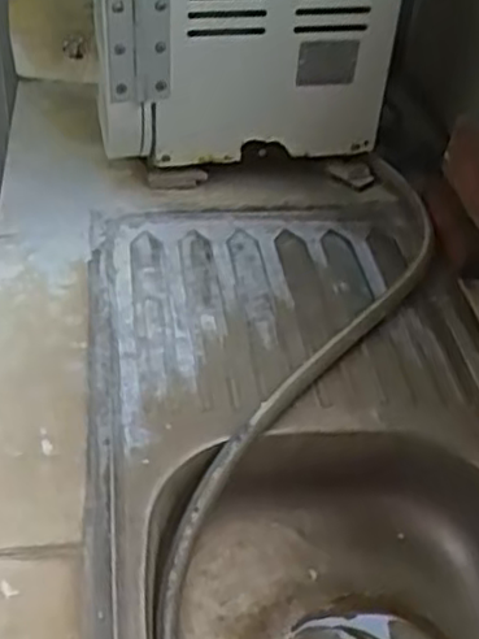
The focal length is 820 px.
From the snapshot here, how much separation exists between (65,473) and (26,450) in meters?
0.04

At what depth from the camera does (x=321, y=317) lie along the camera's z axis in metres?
0.83

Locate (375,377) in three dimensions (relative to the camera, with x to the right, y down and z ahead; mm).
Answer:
(128, 54, 781)

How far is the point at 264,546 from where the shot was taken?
30.17 inches

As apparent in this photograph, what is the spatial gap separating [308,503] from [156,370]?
0.613 feet

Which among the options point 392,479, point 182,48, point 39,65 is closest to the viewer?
point 392,479

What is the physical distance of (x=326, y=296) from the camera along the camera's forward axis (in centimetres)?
86.2

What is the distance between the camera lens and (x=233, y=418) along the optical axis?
0.73 meters

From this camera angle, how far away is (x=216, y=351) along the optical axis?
0.79 metres

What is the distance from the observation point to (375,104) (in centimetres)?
97.5

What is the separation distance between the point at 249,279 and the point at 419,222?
0.23 metres

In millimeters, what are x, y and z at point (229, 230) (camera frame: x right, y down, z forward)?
(-12, -103, 943)

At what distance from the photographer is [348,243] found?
946 mm

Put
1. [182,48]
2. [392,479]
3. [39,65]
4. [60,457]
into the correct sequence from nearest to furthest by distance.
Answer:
[60,457], [392,479], [182,48], [39,65]

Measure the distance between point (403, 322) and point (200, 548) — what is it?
0.998ft

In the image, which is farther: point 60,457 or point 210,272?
point 210,272

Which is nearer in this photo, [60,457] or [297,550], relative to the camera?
[60,457]

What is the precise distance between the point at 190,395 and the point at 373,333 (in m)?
0.20

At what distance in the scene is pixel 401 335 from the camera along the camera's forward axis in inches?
32.61

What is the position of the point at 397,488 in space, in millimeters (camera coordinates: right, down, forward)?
(144, 154, 760)

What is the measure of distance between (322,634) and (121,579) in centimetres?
20.2

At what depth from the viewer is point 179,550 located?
660mm

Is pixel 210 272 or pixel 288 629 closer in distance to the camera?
pixel 288 629
